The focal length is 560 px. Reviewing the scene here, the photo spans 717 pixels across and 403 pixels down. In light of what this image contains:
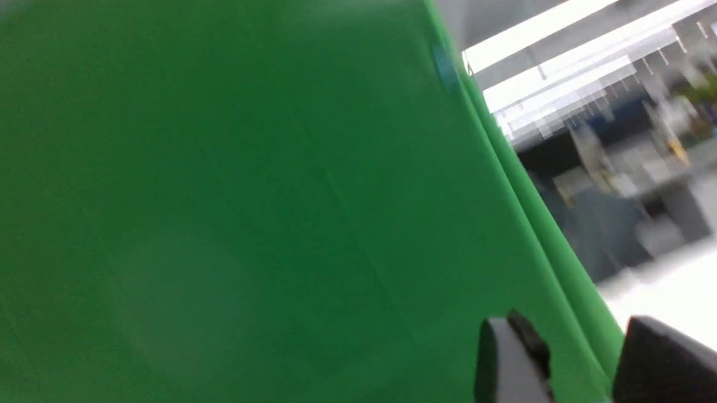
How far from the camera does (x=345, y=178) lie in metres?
0.672

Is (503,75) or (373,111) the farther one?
(503,75)

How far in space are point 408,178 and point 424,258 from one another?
3.91 inches

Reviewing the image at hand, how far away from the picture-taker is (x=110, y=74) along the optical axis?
632 mm

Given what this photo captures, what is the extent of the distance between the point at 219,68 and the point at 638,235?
104.4 cm

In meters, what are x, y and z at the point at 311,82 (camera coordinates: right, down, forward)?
(-0.053, -0.134, 0.634)

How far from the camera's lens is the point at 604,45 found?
10.541 feet

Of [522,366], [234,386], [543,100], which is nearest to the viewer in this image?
[522,366]

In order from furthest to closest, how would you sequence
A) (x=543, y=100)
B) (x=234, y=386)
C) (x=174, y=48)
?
(x=543, y=100) > (x=234, y=386) > (x=174, y=48)

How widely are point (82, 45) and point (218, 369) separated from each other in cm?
41.4

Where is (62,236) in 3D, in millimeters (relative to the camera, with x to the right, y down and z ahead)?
(-369, 43, 703)

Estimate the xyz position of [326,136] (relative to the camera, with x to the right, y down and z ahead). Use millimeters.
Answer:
(-37, -77, 657)

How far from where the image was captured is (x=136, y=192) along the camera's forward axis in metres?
0.684

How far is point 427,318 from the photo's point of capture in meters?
0.675

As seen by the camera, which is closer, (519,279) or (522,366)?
(522,366)

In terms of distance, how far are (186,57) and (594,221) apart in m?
1.006

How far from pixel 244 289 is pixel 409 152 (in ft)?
0.880

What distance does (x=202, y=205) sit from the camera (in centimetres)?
68.9

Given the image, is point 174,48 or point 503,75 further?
point 503,75

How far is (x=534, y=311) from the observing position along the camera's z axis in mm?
658

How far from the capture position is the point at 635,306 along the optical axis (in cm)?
122.7

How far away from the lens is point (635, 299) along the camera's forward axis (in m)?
1.285

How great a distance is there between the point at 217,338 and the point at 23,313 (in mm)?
257
